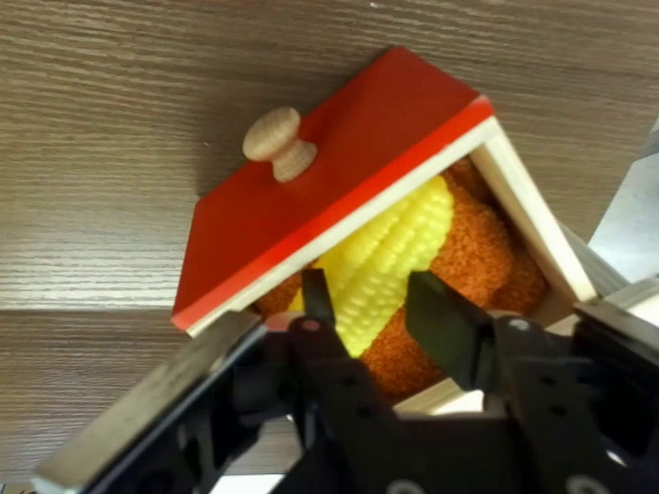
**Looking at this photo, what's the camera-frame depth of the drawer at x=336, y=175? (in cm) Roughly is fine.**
16 centimetres

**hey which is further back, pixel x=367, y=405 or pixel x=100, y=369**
pixel x=100, y=369

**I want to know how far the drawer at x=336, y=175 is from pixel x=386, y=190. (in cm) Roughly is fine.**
2 centimetres

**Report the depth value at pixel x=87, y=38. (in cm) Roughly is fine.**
19 centimetres

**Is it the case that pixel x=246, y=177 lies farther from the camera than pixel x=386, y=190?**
yes

